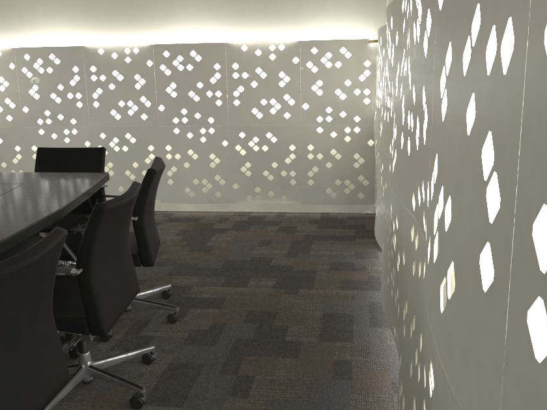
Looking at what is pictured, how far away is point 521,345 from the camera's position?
47 cm

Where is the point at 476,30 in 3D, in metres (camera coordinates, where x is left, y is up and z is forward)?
(-0.36, 0.31, 1.00)

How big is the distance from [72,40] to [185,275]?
8.58ft

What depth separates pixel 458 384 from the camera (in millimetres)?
668

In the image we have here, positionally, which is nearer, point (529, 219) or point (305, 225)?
point (529, 219)

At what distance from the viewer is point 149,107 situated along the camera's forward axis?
15.8 ft

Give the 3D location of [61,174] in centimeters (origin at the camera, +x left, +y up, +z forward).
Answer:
(111, 16, 305)

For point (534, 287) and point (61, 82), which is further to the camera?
point (61, 82)

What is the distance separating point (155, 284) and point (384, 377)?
5.12 ft

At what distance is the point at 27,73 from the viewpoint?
4.89m

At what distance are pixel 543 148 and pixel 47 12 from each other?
519 centimetres

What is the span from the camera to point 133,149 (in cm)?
489

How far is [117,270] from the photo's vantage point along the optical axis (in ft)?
6.73

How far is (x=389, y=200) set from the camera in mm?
2627

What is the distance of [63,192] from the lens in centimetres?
255

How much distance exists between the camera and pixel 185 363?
7.74 feet

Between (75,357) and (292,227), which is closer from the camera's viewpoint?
(75,357)

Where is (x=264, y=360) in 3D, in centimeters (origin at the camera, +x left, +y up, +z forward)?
(4, -64, 237)

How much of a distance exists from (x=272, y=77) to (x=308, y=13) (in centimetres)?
58

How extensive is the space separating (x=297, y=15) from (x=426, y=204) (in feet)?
12.2

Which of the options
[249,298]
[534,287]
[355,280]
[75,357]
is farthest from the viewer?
[355,280]

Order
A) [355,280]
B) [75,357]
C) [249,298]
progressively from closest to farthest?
[75,357]
[249,298]
[355,280]

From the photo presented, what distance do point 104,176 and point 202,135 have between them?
1.89 m
